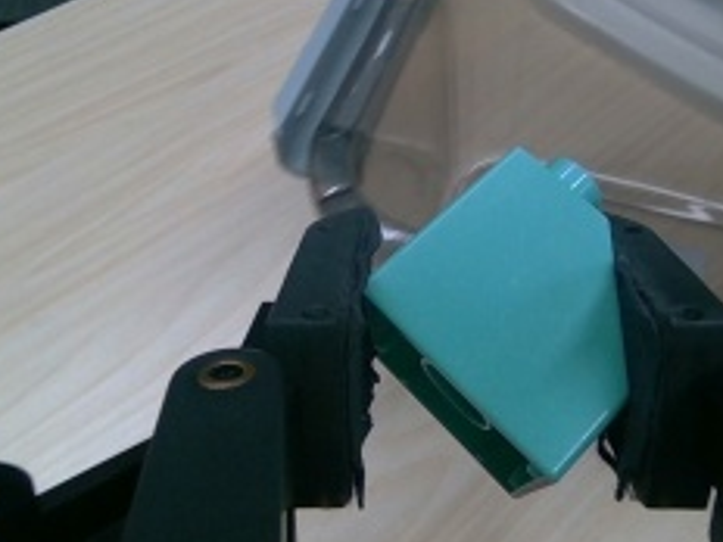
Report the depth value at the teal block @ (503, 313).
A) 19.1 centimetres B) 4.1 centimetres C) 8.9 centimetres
C
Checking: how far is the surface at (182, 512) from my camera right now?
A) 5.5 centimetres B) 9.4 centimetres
A
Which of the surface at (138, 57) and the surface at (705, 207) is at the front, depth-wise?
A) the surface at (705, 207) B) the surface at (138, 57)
A
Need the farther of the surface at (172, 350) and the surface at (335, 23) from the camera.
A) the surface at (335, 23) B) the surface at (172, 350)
B
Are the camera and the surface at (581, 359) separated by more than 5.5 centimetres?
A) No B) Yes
B
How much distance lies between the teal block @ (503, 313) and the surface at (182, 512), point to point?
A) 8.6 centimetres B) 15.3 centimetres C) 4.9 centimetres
C
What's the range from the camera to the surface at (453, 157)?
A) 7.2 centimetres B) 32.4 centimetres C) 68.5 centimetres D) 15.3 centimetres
B
